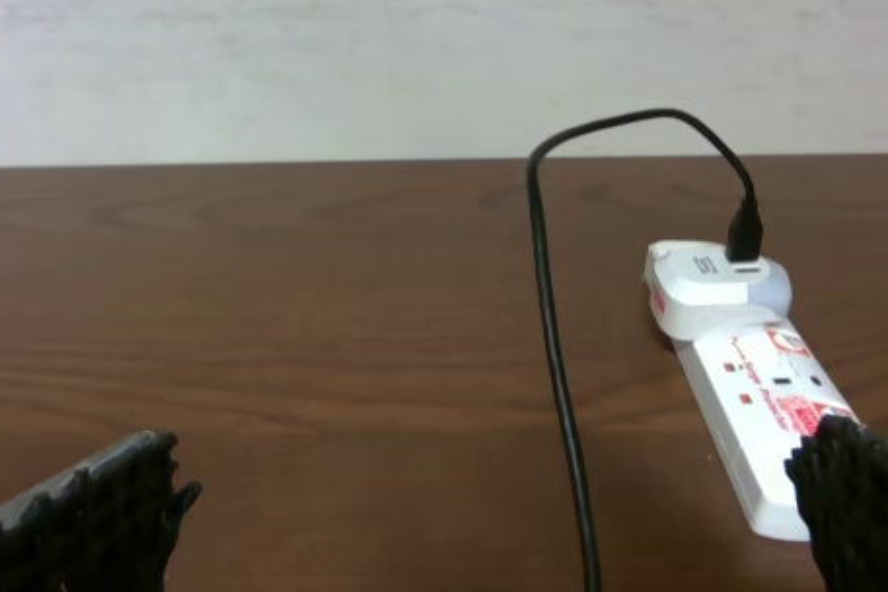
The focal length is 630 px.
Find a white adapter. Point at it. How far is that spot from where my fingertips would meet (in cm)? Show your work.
Where the fingertips would meet: at (469, 487), depth ≈ 9.5 cm
White adapter: at (764, 392), depth ≈ 30.2 cm
Ahead = object depth - fingertip depth = 30.2 - 9.5 = 20.7 cm
Right of the fingertips ≈ 14.1 cm
Down from the fingertips ≈ 3.1 cm
Total distance = √(ahead² + right² + down²) = √(20.7² + 14.1² + 3.1²) = 25.2 cm
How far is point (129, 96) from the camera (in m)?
0.59
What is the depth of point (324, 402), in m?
0.34
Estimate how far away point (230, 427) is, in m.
0.33
